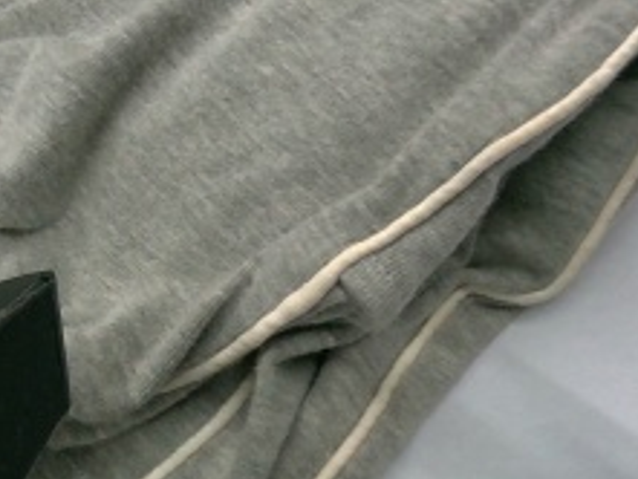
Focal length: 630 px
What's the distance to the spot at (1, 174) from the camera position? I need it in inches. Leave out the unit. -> 4.9
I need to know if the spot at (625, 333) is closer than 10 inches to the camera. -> Yes.
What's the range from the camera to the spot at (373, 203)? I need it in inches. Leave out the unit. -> 4.5
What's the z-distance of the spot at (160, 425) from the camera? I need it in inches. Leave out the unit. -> 5.1
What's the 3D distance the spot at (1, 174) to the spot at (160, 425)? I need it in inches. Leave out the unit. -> 2.4
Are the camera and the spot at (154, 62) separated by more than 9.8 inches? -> No.
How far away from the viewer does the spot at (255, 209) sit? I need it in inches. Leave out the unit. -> 4.8
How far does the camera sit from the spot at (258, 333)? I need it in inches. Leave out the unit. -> 4.5
